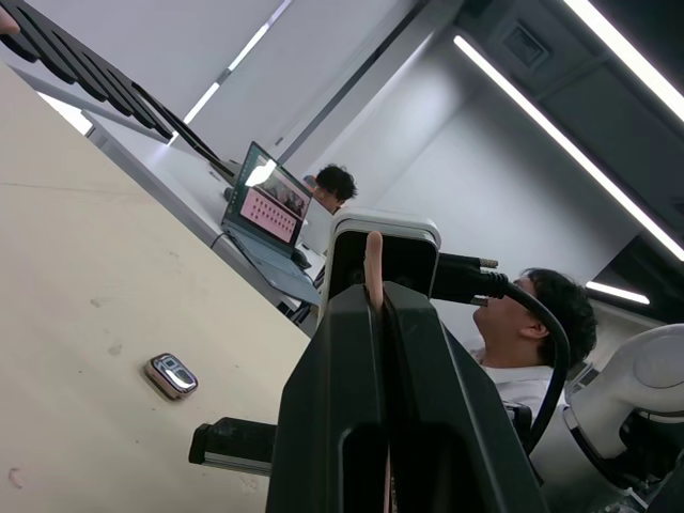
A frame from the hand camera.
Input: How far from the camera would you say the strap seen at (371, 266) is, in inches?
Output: About 3.5 inches
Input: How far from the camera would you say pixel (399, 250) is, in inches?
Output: About 6.5 inches
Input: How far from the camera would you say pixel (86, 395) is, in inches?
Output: About 9.8 inches
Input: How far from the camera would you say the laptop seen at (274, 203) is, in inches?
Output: About 47.3 inches
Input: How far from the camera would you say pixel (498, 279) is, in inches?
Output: About 7.3 inches
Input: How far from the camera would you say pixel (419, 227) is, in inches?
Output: About 6.5 inches
